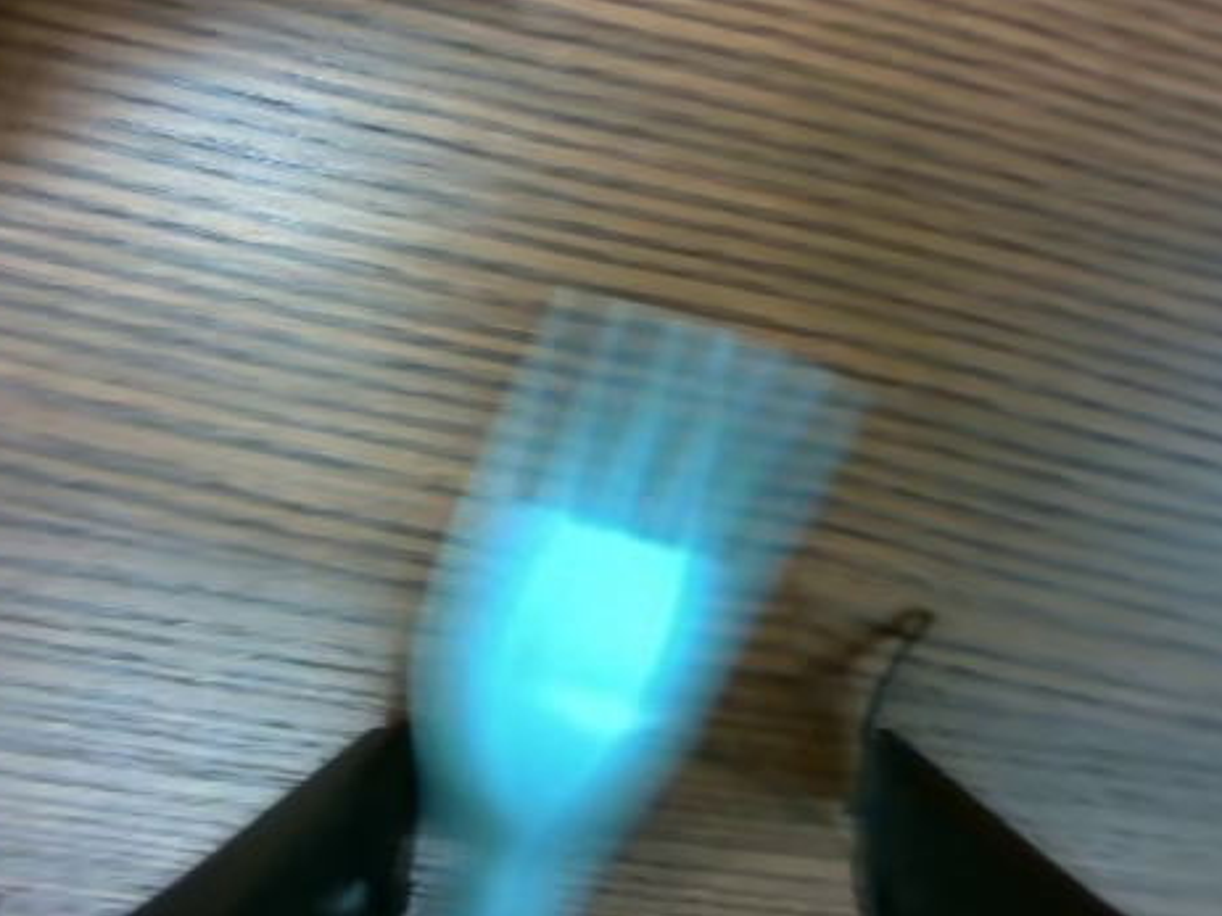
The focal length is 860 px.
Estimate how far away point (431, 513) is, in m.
0.093
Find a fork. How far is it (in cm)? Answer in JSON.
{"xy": [634, 529], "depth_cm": 9.1}
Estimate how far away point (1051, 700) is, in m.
0.100
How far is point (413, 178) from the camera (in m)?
0.085
